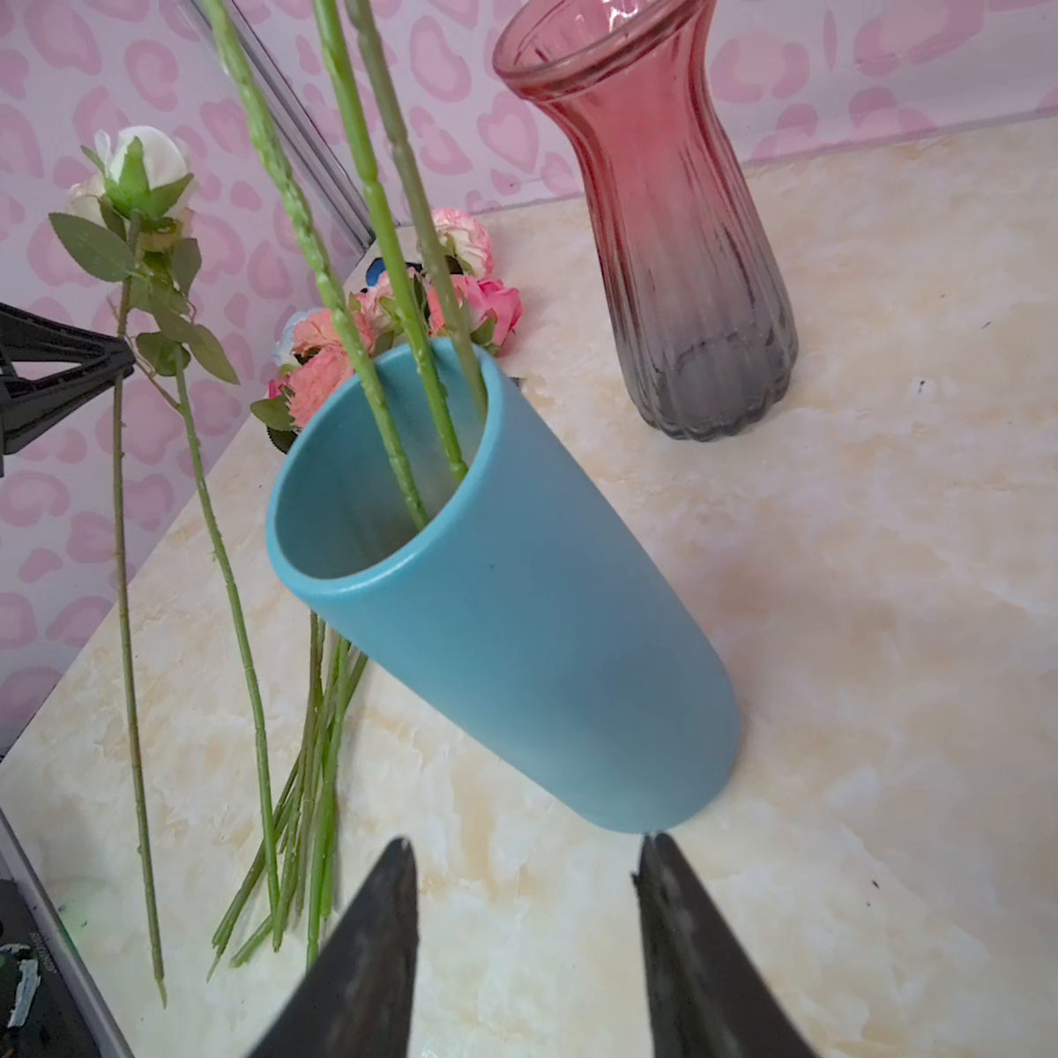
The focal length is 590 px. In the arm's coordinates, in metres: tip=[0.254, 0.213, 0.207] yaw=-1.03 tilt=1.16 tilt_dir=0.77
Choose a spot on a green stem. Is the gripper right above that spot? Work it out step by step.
Green stem: pixel (461, 339)
Where the gripper would land: (745, 947)
Offset right in the picture ≈ -0.001 m
Offset up in the picture ≈ 0.097 m
Picture right, in the arm's axes = (cos(yaw), sin(yaw)) = (cos(-1.03), sin(-1.03)) = (0.515, -0.857)
Picture up, in the arm's axes = (-sin(yaw), cos(yaw)) = (0.857, 0.515)
Move = offset right * picture right + offset up * picture up = -0.001 * (0.515, -0.857) + 0.097 * (0.857, 0.515) = (0.083, 0.051) m
New position = tip + move = (0.254, 0.213) + (0.083, 0.051) = (0.337, 0.264) m
Length of the move = sqrt(0.083^2 + 0.051^2) = 0.097 m
Lined up (within 0.02 m)? 0.097 >= 0.02, so no
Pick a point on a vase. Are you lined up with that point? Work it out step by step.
Vase: pixel (520, 611)
Where the gripper would land: (745, 947)
Offset right in the picture ≈ -0.008 m
Offset up in the picture ≈ 0.054 m
Picture right, in the arm's axes = (cos(yaw), sin(yaw)) = (cos(-1.03), sin(-1.03)) = (0.515, -0.857)
Picture up, in the arm's axes = (-sin(yaw), cos(yaw)) = (0.857, 0.515)
Move = offset right * picture right + offset up * picture up = -0.008 * (0.515, -0.857) + 0.054 * (0.857, 0.515) = (0.042, 0.035) m
New position = tip + move = (0.254, 0.213) + (0.042, 0.035) = (0.296, 0.248) m
Length of the move = sqrt(0.042^2 + 0.035^2) = 0.055 m
Lined up (within 0.02 m)? 0.055 >= 0.02, so no
